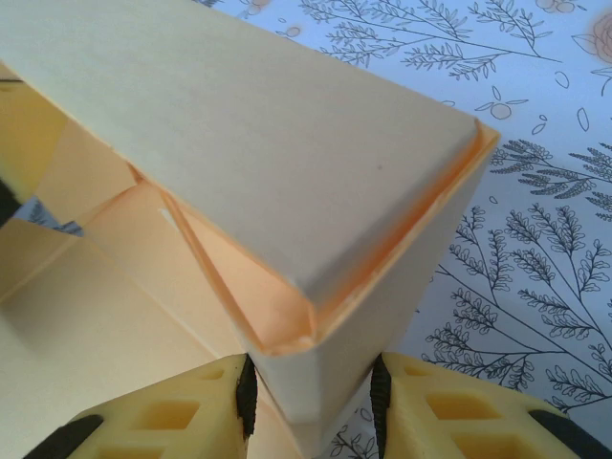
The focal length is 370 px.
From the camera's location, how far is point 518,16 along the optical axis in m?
0.200

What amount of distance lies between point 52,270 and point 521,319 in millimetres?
221

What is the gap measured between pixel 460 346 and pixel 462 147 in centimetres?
10.3

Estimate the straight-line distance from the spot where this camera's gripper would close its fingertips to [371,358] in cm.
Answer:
1.5

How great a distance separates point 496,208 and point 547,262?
0.029 meters

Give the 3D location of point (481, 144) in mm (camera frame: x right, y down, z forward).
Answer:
(32, -16, 70)

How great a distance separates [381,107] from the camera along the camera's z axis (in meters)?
0.072

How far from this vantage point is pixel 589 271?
5.69 inches

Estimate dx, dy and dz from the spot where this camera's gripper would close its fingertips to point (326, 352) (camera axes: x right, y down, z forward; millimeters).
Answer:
(2, -16, -35)

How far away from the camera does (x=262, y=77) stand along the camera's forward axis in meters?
0.078

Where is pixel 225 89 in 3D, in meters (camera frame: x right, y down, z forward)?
(-0.017, -0.028, 0.075)

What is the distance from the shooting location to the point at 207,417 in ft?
0.206

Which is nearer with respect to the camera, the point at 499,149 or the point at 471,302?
the point at 471,302

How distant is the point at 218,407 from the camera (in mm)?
65

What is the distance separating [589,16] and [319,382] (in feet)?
0.767

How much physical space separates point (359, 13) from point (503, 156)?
12.7 cm

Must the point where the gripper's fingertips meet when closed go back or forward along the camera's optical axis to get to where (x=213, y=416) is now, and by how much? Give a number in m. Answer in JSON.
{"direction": "back", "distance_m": 0.031}

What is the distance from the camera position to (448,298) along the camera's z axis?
15.1 centimetres

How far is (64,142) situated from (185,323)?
8.8 cm

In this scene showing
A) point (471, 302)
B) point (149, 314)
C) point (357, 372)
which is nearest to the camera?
point (357, 372)

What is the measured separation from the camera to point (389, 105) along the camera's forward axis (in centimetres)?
7.3

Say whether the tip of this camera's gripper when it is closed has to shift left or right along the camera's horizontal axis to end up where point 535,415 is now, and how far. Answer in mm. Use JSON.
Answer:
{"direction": "right", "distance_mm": 36}

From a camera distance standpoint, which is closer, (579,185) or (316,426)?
(316,426)

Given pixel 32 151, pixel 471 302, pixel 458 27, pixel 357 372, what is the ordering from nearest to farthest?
pixel 357 372, pixel 32 151, pixel 471 302, pixel 458 27

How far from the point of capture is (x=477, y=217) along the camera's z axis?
0.162 m

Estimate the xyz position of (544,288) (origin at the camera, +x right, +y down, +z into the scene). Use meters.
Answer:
(0.093, 0.023, 0.145)

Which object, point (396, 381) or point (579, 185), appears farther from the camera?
point (579, 185)
